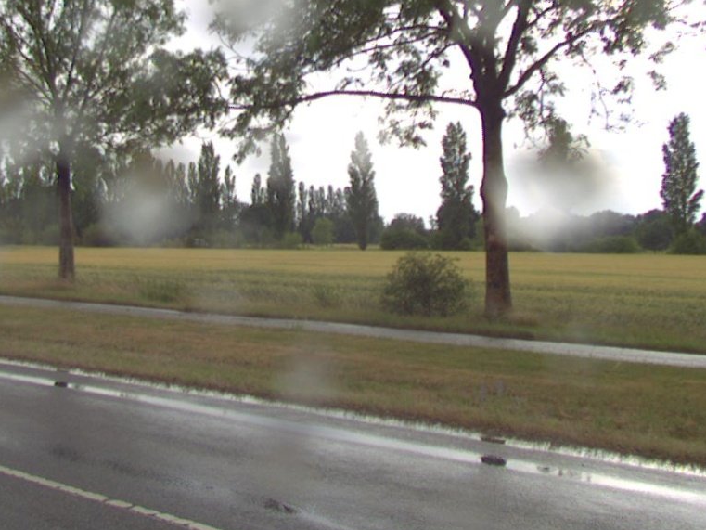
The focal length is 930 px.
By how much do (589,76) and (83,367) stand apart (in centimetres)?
1353

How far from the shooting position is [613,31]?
44.2ft

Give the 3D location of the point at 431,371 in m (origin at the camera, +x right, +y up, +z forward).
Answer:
(0.92, -1.24, 11.53)

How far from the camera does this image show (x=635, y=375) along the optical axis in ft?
37.1

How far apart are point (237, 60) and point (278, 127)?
388 centimetres

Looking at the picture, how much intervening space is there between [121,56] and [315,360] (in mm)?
14255

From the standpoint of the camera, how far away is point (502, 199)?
18294 millimetres

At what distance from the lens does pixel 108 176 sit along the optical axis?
27024 millimetres

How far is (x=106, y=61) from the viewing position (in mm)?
25746

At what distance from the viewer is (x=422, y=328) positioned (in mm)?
17908

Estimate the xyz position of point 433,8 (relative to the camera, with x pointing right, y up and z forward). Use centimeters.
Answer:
(103, 323, 1211)

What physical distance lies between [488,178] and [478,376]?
7691mm

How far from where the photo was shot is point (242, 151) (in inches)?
885

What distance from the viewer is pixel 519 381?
10929 mm

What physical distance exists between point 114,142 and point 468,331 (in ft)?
50.4

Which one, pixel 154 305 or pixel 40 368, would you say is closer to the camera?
pixel 40 368

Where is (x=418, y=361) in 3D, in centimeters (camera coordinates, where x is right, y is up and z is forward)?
(83, -121, 1241)

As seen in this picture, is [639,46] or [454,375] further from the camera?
[639,46]

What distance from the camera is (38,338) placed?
49.3 feet

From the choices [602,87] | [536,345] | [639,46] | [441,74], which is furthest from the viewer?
[441,74]

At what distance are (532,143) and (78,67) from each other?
41.1 ft

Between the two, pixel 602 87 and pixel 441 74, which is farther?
pixel 441 74

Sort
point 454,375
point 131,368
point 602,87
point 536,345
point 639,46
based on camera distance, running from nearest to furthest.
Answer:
point 131,368 → point 454,375 → point 639,46 → point 536,345 → point 602,87
